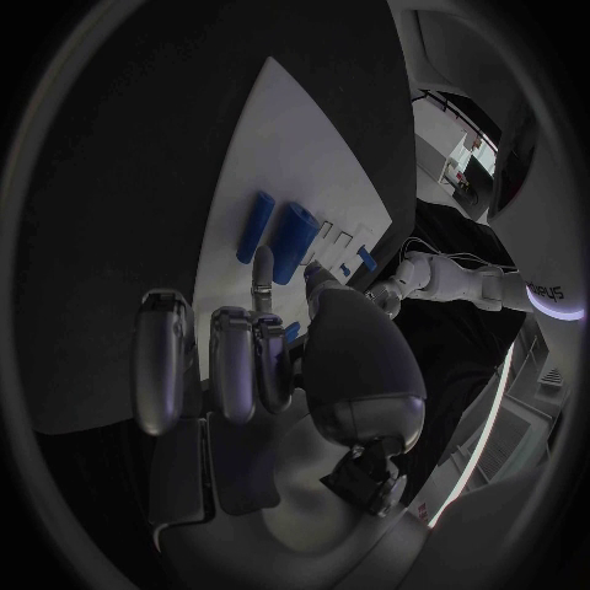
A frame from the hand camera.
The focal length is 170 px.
Q: What distance separates the spot at pixel (379, 178) from the camera?
A: 194 millimetres.
Q: What distance separates the spot at pixel (267, 155) from the camera?
A: 99 millimetres.
Q: What distance separates the spot at pixel (266, 128) from the camera?
A: 85 millimetres.
Q: What distance separates the spot at pixel (262, 178) from the camera?
A: 109 millimetres.
Q: What distance separates the spot at pixel (224, 149) from the camera?
A: 83 millimetres.
Q: What distance separates the spot at pixel (284, 259) from the camera?
A: 149 millimetres.
Q: Tell me the distance from the viewpoint to the spot at pixel (256, 167).
A: 101 millimetres.
Q: how far is the spot at pixel (266, 128) from the spot at pixel (224, 149) in real life
A: 29 millimetres.
